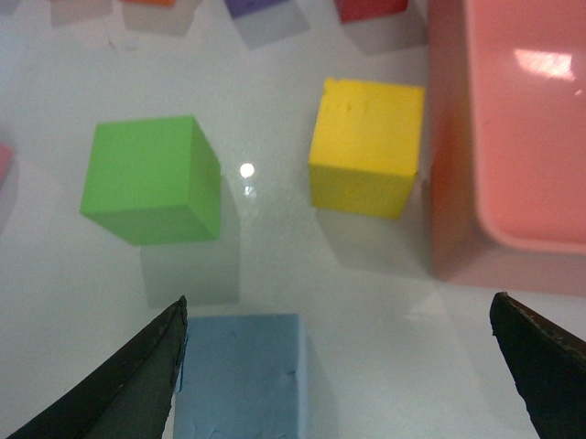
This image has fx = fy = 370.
Input: Distance of the spot at pixel (560, 186) from the lens in metres? Tell me briefly.
Output: Its depth is about 0.252 m.
Input: Distance of the matte light-blue foam cube at (241, 379) from the lens in metres? Tell me briefly.
Output: Its depth is about 0.163 m.
Input: Distance of the spot at pixel (354, 204) from the lens in metres? Tell me briefly.
Output: Its depth is about 0.239 m.
Input: Distance of the spot at pixel (372, 198) from the lens in metres? Tell me briefly.
Output: Its depth is about 0.226 m.
